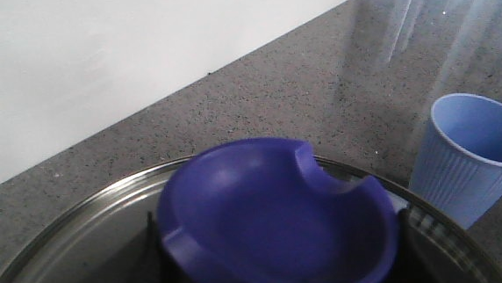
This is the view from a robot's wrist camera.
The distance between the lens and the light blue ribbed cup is 36 cm.
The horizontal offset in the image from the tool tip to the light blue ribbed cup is 17 cm right.
